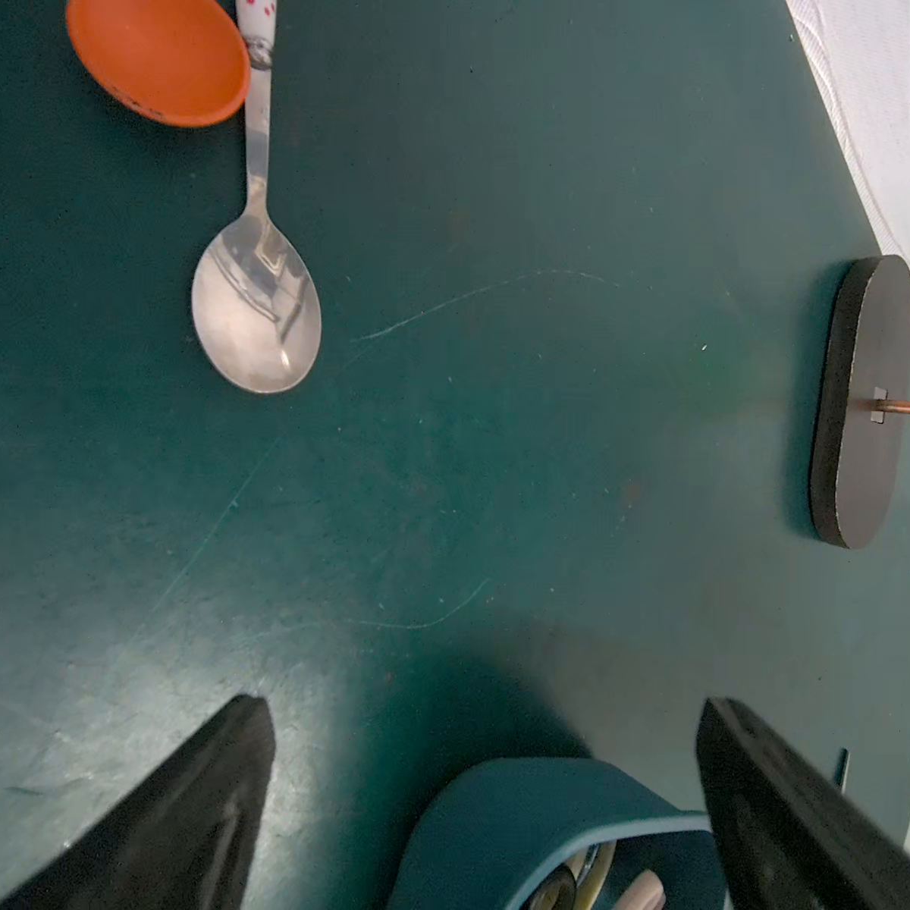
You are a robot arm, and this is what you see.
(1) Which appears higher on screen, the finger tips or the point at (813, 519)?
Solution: the point at (813, 519)
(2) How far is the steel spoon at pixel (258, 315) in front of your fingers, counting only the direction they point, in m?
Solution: 0.082 metres
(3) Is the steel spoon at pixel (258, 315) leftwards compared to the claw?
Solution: yes
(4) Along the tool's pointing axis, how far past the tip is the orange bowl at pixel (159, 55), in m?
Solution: 0.100 metres
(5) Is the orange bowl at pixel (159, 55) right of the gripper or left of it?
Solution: left
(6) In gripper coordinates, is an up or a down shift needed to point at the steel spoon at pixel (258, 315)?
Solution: up
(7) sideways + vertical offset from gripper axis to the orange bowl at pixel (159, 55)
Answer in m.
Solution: 0.086 metres to the left; 0.113 metres up
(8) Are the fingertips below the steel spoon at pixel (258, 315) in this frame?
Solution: yes
